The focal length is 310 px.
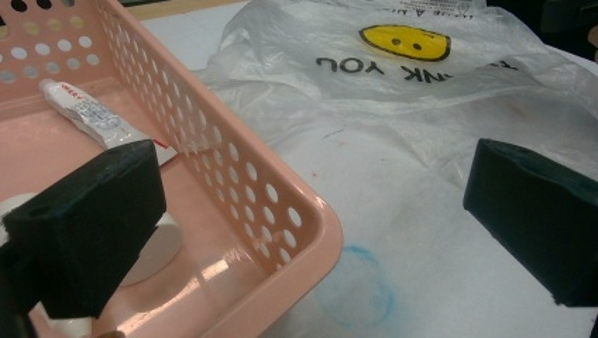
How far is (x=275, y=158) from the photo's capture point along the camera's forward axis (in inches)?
4.94

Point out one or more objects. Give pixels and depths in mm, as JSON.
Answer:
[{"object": "tube", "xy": [92, 111], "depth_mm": 227}, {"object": "white round container", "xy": [158, 249], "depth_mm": 158}]

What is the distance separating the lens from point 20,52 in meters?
0.232

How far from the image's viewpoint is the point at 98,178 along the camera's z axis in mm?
61

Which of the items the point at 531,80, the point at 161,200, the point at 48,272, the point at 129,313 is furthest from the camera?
the point at 531,80

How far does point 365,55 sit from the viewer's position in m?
0.359

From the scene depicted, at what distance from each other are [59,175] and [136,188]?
0.184 meters

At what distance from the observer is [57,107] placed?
23.4cm

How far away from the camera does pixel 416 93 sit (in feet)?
1.046

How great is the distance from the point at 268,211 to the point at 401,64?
0.289m

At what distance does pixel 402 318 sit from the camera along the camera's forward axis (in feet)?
0.552

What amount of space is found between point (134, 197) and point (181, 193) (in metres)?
0.142

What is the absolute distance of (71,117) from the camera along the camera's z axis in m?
0.231

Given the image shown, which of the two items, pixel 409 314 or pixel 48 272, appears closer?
pixel 48 272

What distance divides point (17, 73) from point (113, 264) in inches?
10.58

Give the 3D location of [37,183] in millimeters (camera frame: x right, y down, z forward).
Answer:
(-172, 9, 200)

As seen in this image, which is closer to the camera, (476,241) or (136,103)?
(476,241)

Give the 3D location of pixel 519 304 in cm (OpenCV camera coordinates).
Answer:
(13.1, 8.0, 18.0)
